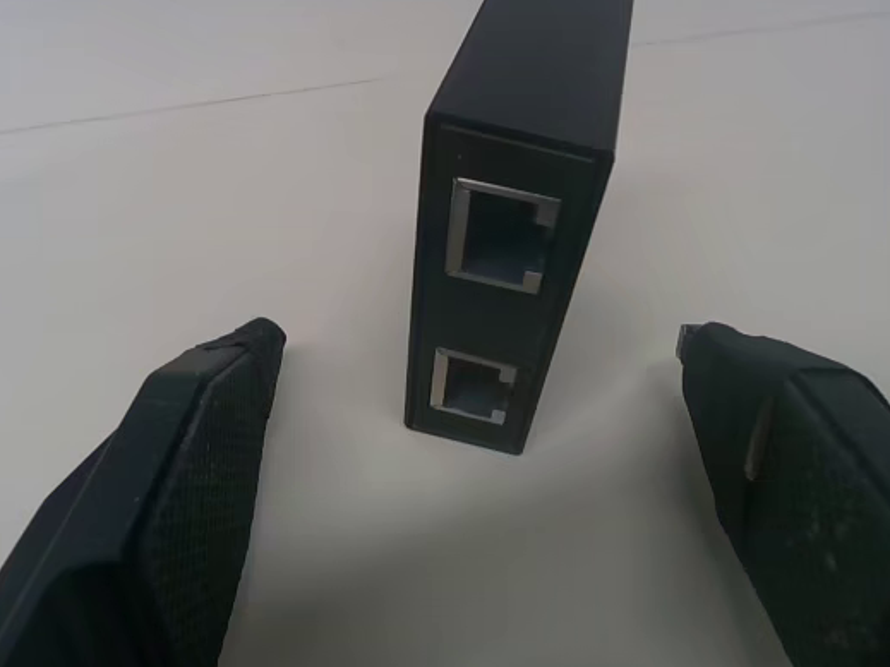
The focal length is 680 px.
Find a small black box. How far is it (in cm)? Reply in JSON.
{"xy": [520, 131], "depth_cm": 6.5}
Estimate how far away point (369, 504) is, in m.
0.099
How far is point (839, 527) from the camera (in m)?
0.062
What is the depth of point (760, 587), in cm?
7.4
